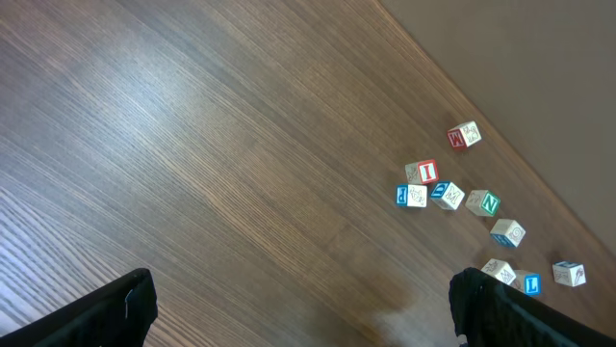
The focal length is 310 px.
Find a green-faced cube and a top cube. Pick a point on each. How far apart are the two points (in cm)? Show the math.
Green-faced cube: pixel (482, 201), depth ≈ 46.2 cm
Top cube: pixel (463, 135), depth ≈ 45.9 cm
Offset across the image ≈ 10.3 cm
Depth offset = 46.2 − 45.9 = 0.3 cm
Distance = √(offset across the image² + depth offset²) = √(10.3² + 0.3²) = 10.3 cm
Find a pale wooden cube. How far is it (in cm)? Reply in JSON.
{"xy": [497, 268], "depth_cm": 46.8}
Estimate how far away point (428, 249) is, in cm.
46.4
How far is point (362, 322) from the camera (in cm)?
42.8
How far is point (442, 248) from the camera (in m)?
0.471
